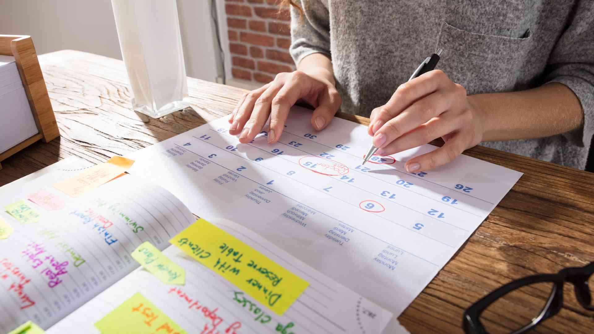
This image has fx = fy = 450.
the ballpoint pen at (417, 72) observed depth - 16.8 inches
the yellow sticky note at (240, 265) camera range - 10.4 inches
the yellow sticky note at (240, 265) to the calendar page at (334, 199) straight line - 3.7 inches
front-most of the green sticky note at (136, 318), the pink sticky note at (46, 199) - The green sticky note
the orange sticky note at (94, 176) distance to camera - 13.8 inches
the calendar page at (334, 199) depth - 12.9 inches
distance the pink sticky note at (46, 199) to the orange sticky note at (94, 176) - 1.6 inches
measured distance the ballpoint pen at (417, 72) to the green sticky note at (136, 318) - 12.8 inches
